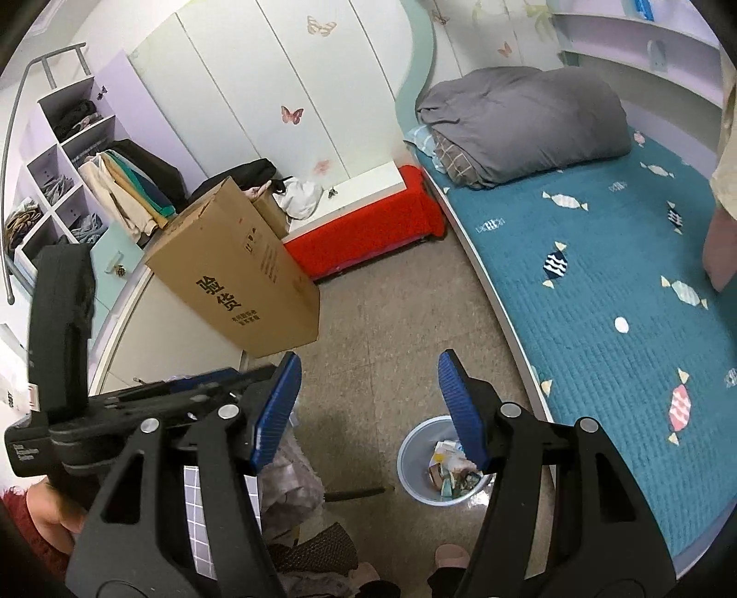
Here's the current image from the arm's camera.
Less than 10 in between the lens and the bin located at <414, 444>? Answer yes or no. no
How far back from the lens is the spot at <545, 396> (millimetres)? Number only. 460
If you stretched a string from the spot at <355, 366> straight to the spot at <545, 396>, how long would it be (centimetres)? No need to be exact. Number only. 85
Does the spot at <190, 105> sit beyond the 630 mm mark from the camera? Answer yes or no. yes
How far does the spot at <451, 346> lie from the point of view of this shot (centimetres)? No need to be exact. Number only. 107
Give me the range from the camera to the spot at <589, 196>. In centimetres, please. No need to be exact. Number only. 70
